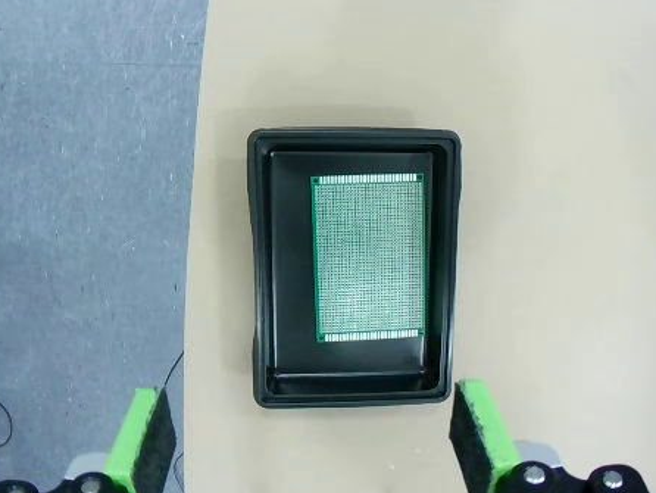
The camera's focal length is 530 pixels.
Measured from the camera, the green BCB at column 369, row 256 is 37 cm away.
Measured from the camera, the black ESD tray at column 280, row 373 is 38 cm away.
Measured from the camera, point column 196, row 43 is 115 cm away.
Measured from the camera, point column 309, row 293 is 37 cm away.
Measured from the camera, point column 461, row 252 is 38 cm away.
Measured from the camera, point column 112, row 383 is 128 cm away.
